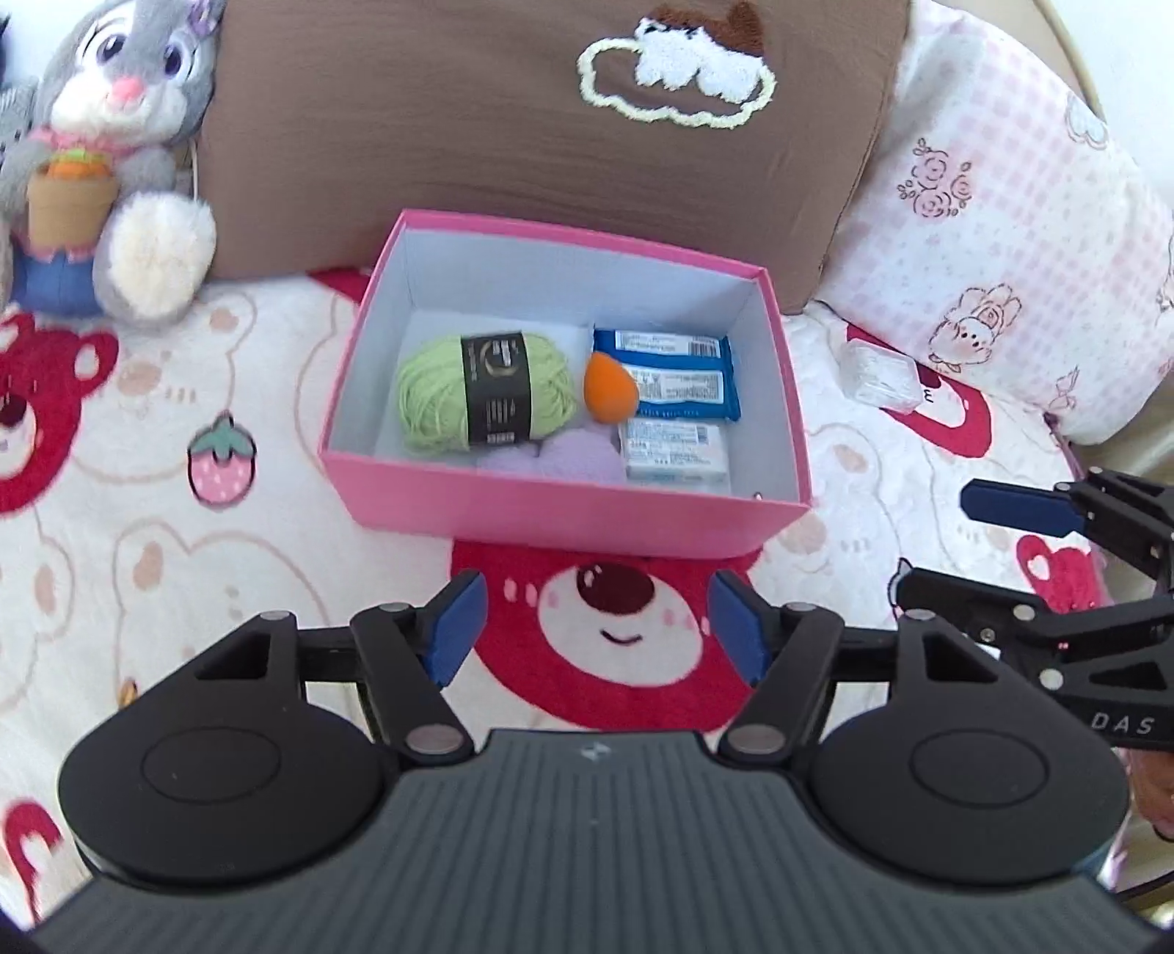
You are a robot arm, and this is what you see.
Operator: Now find how far the pink pillow at pixel (x=991, y=221) is from the brown pillow at pixel (x=514, y=125). I need it in cm. Return JSON.
Robot: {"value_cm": 46.2}
Operator: Who's closer to the camera, the pink pillow at pixel (x=991, y=221) or the pink box? Return JSON.
Robot: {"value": "pink box"}
Operator: Hey, how wide's the orange sponge? I need it in cm. Return JSON.
Robot: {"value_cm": 4.0}
Operator: Compute the norm of the vector from the green yarn ball at pixel (x=485, y=393) to the orange sponge at pixel (x=610, y=387). I need it in cm. Return JSON.
Robot: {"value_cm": 9.5}
Operator: For this photo, is the white packet or the green yarn ball closer to the camera? Return JSON.
Robot: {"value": "green yarn ball"}
